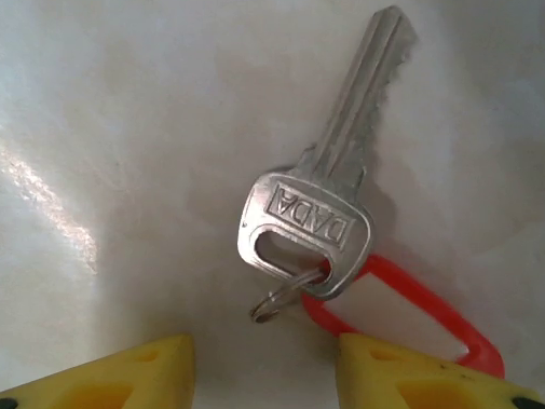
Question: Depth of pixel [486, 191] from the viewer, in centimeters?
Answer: 8.6cm

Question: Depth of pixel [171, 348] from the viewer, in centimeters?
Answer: 8.1cm

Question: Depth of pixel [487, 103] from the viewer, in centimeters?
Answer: 8.1cm

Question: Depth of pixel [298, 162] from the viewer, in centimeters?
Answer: 8.1cm

